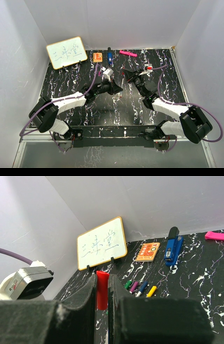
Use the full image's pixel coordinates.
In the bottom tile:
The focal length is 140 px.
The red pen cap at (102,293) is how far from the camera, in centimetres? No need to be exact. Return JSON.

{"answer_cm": 15}

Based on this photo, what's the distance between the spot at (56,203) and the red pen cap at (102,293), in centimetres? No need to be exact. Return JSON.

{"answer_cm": 78}

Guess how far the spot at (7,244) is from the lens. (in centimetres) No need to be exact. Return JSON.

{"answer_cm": 62}

